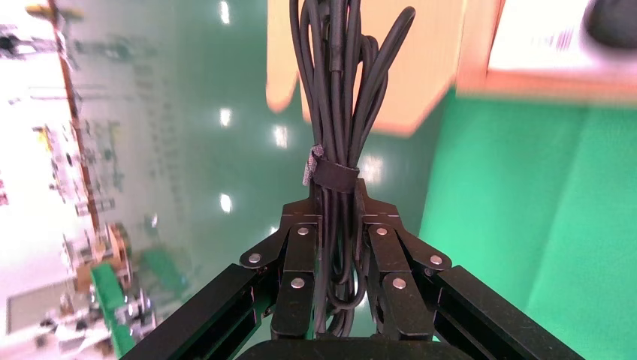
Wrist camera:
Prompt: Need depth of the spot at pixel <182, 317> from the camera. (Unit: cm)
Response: Roughly 8.3 cm from the viewpoint.

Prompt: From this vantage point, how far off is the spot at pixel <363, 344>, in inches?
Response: Somewhere near 2.7 in.

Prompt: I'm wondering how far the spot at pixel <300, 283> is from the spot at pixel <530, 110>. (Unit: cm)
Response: Around 25.0 cm, point to point.

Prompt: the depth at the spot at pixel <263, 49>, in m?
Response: 0.469 m or so.

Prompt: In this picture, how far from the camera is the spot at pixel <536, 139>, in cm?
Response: 25.6 cm.

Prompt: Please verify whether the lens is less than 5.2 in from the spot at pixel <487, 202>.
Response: no

